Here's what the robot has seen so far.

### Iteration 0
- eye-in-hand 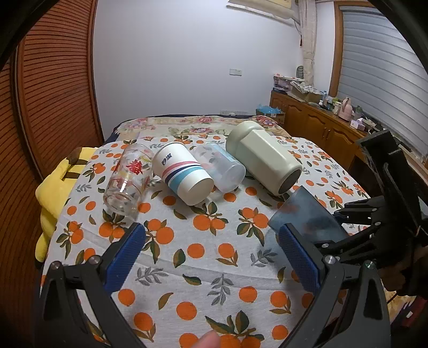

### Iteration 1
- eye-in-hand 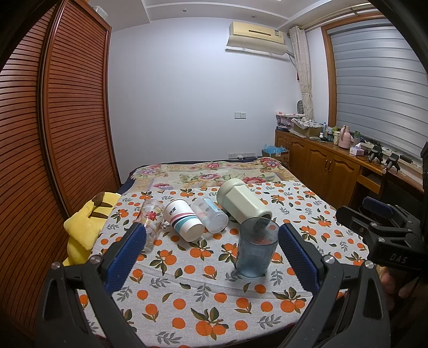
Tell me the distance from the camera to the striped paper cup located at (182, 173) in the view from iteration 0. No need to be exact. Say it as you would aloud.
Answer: Nine inches.
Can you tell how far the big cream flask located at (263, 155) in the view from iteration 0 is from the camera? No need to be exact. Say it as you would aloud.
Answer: Ten inches.
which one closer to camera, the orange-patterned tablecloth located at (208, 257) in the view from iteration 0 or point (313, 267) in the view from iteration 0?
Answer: Point (313, 267) in the view from iteration 0.
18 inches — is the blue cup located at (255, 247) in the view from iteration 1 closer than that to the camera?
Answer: Yes.
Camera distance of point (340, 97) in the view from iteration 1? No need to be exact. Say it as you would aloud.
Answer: Fifty-seven inches.
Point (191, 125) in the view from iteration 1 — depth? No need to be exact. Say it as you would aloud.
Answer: Eighty-seven inches.
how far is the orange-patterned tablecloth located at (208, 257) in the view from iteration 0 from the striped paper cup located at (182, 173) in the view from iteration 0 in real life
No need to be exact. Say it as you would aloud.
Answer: Five inches.
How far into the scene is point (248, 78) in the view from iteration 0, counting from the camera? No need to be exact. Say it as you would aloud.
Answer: Seventy-seven inches.
